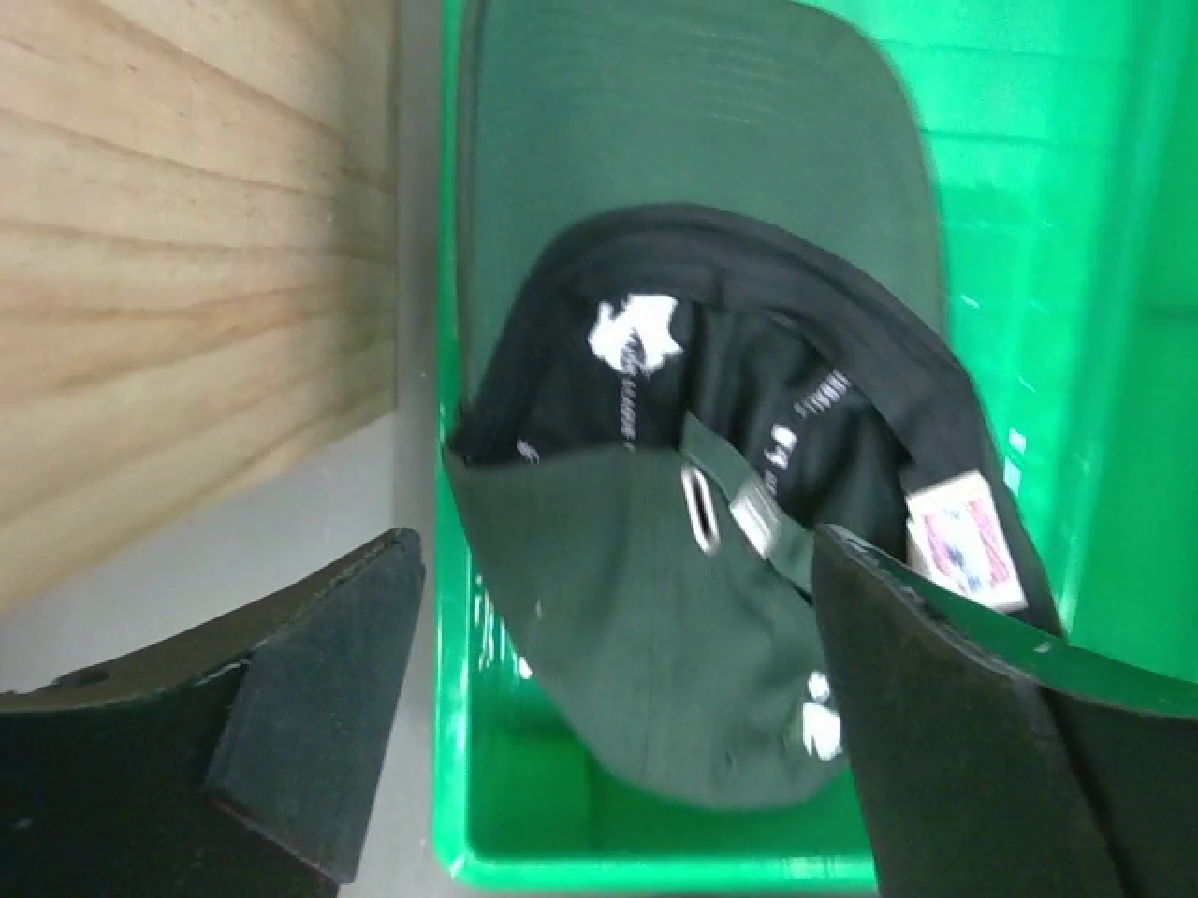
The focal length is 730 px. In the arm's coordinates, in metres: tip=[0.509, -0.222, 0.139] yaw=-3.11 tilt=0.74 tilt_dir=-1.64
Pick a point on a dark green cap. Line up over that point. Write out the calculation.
Dark green cap: at (637, 655)
Spot straight below the gripper: (602, 510)
Error right in the image ≈ 0.009 m
Error up in the image ≈ -0.041 m
Image right, in the arm's axes = (cos(yaw), sin(yaw)) = (cos(-3.11), sin(-3.11)) = (-1.000, -0.032)
Image up, in the arm's axes = (-sin(yaw), cos(yaw)) = (0.032, -1.000)
Move = error right × image right + error up × image up = 0.009 × (-1.000, -0.032) + (-0.041) × (0.032, -1.000) = (-0.010, 0.041) m
New position = tip + move = (0.509, -0.222) + (-0.010, 0.041) = (0.499, -0.181) m
Distance to move = √((-0.010)² + 0.041²) = 0.042 m
Already lined up (within 0.02 m)? 0.042 ≥ 0.02, so no
